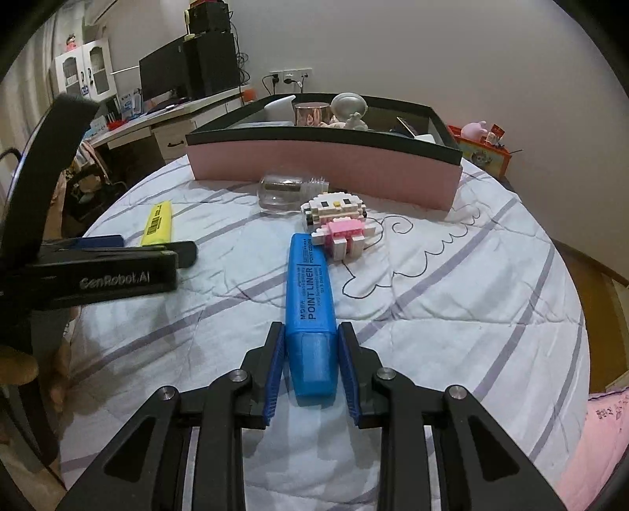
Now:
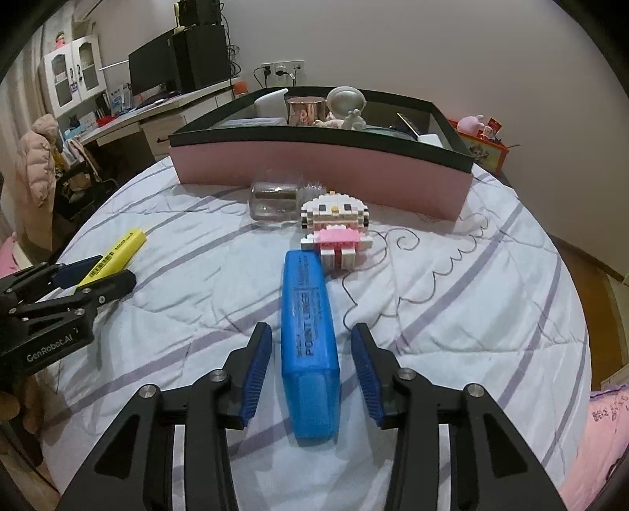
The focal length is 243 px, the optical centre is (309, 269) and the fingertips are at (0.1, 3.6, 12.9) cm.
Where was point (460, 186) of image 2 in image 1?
[451, 178]
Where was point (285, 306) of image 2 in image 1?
[291, 278]
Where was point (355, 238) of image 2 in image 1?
[360, 227]
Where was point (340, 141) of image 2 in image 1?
[342, 140]
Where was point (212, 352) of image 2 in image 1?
[222, 316]
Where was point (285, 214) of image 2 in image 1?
[291, 204]
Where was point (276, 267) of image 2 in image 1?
[282, 248]
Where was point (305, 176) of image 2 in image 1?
[310, 171]
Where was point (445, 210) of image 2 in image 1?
[438, 200]
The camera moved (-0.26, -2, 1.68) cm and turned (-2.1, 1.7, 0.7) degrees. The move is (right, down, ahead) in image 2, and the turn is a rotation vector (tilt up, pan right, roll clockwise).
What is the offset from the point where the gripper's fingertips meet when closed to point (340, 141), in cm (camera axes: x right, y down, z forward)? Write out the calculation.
In image 1: (342, 140)
Lens distortion: too large to triangulate
Depth by eye ~ 15.4 cm
Right of the camera ~ 2.2 cm
Down from the camera ~ -9.0 cm
Offset = (right, down, depth) - fingertips = (2.2, -9.0, 15.4) - (0.1, 3.6, 12.9) = (2.1, -12.6, 2.5) cm
Between the fingers? no
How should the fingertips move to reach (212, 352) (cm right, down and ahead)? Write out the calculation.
In image 1: (222, 316)
Lens distortion: too large to triangulate
Depth by eye ~ 11.3 cm
Right of the camera ~ -5.0 cm
Down from the camera ~ 4.3 cm
Offset = (right, down, depth) - fingertips = (-5.0, 4.3, 11.3) - (0.1, 3.6, 12.9) = (-5.1, 0.7, -1.6) cm
Between the fingers? no
